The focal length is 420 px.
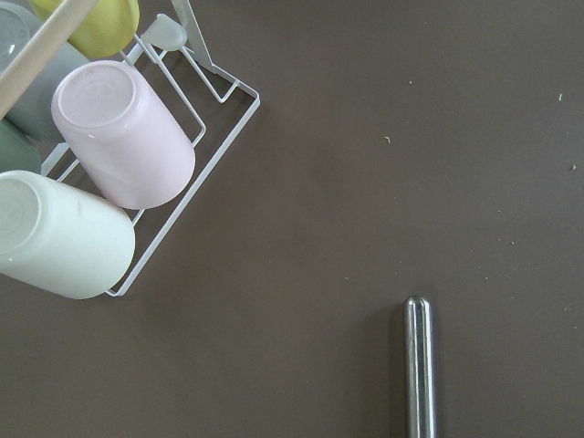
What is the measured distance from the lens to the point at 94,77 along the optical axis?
0.25 m

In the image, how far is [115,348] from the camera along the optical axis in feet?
1.22

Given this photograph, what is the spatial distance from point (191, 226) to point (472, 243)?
258mm

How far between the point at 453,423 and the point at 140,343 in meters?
0.28

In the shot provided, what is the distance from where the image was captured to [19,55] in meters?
0.23

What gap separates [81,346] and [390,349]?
0.27m

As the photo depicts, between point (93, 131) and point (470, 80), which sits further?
point (470, 80)

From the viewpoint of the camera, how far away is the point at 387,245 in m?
0.39

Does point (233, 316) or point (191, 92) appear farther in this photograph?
point (191, 92)

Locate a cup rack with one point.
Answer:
(71, 171)

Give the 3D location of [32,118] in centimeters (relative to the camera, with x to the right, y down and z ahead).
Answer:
(-17.0, -6.8, 27.7)

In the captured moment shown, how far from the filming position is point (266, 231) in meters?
0.39

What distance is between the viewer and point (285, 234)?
1.279 ft

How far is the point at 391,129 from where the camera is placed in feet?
1.34

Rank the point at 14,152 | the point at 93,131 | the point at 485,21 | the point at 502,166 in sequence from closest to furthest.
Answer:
the point at 93,131
the point at 14,152
the point at 502,166
the point at 485,21

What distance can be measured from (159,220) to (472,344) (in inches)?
11.89

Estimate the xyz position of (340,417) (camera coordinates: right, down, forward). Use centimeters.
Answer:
(4.1, 16.8, 36.3)

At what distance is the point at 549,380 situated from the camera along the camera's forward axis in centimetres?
36.8
